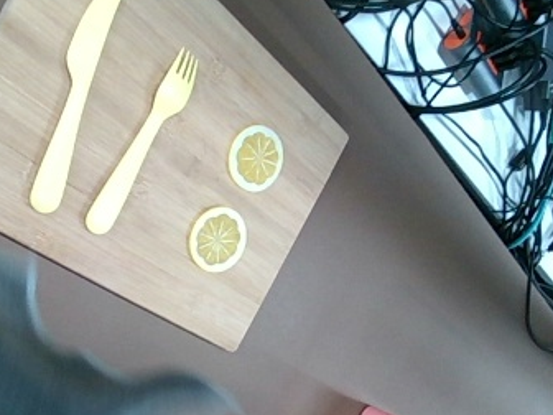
[INFO] camera-to-pixel <224, 139> distance (m): 0.560
[INFO] pixel <28, 81> vs pixel <313, 247> nearer: pixel <28, 81>
[INFO] dist pixel <224, 139> to pixel <425, 144> (m): 0.287
[INFO] depth at pixel <302, 259> (m): 0.658
[INFO] range to pixel <469, 270> (m): 0.871
[INFO] est. distance pixel <236, 333> to pixel <302, 259> (m): 0.104
[INFO] nearer item, pixel <425, 144> vs pixel <236, 333>: pixel <236, 333>
